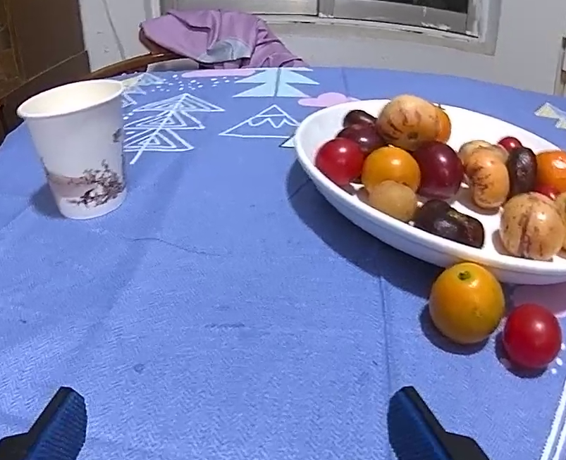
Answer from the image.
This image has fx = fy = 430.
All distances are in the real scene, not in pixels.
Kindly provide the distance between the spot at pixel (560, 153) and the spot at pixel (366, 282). Just about 8.0 inches.
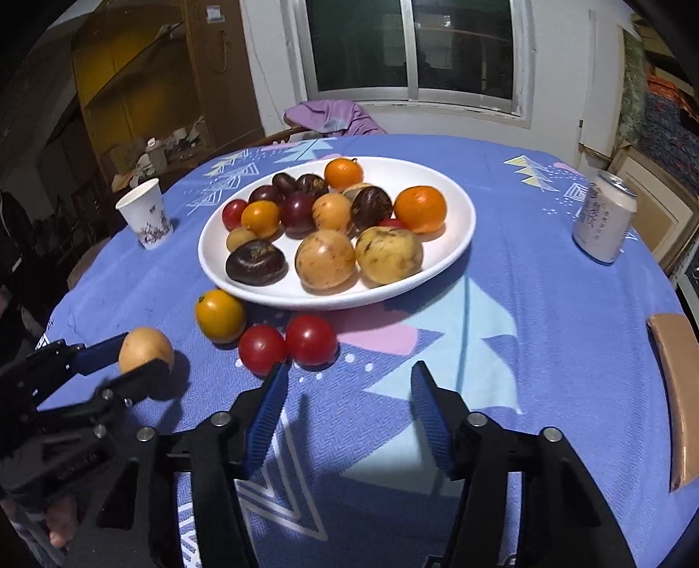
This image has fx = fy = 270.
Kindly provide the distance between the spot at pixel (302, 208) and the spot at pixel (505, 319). Just about 7.4 inches.
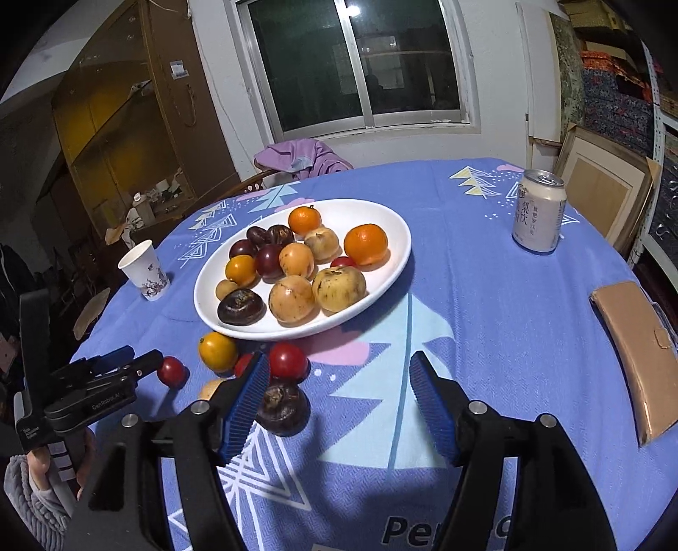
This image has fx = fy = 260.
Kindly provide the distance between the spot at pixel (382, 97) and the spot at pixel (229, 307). Just about 54.7 inches.
